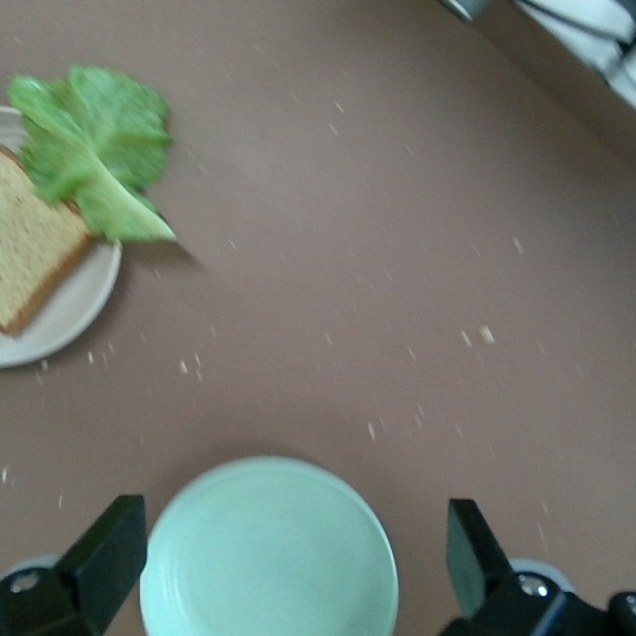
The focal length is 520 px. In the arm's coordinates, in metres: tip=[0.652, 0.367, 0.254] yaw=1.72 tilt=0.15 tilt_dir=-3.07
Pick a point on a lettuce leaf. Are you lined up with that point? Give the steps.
Lettuce leaf: at (99, 139)
Going straight down, the gripper lands at: (315, 404)
Offset right in the picture ≈ -0.164 m
Offset up in the picture ≈ 0.210 m
Picture right, in the arm's axes = (cos(yaw), sin(yaw)) = (cos(1.72), sin(1.72)) = (-0.149, 0.989)
Picture up, in the arm's axes = (-sin(yaw), cos(yaw)) = (-0.989, -0.149)
Move = offset right × picture right + offset up × picture up = -0.164 × (-0.149, 0.989) + 0.210 × (-0.989, -0.149) = (-0.183, -0.193) m
Goal = tip + move = (0.652, 0.367) + (-0.183, -0.193) = (0.469, 0.174) m
Length of the move = √((-0.183)² + (-0.193)²) = 0.266 m
Lined up (within 0.02 m)? 0.266 ≥ 0.02, so no
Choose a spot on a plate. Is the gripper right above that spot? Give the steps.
Plate: at (268, 550)
Going straight down, the gripper lands at: (315, 404)
Offset right in the picture ≈ -0.040 m
Offset up in the picture ≈ -0.116 m
Picture right, in the arm's axes = (cos(yaw), sin(yaw)) = (cos(1.72), sin(1.72)) = (-0.149, 0.989)
Picture up, in the arm's axes = (-sin(yaw), cos(yaw)) = (-0.989, -0.149)
Move = offset right × picture right + offset up × picture up = -0.040 × (-0.149, 0.989) + (-0.116) × (-0.989, -0.149) = (0.121, -0.022) m
Goal = tip + move = (0.652, 0.367) + (0.121, -0.022) = (0.773, 0.345) m
Length of the move = √(0.121² + (-0.022)²) = 0.123 m
Lined up (within 0.02 m)? 0.123 ≥ 0.02, so no
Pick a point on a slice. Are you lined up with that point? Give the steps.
Slice: at (4, 246)
Going straight down, the gripper lands at: (315, 404)
Offset right in the picture ≈ -0.238 m
Offset up in the picture ≈ 0.129 m
Picture right, in the arm's axes = (cos(yaw), sin(yaw)) = (cos(1.72), sin(1.72)) = (-0.149, 0.989)
Picture up, in the arm's axes = (-sin(yaw), cos(yaw)) = (-0.989, -0.149)
Move = offset right × picture right + offset up × picture up = -0.238 × (-0.149, 0.989) + 0.129 × (-0.989, -0.149) = (-0.092, -0.255) m
Goal = tip + move = (0.652, 0.367) + (-0.092, -0.255) = (0.560, 0.112) m
Length of the move = √((-0.092)² + (-0.255)²) = 0.271 m
Lined up (within 0.02 m)? 0.271 ≥ 0.02, so no
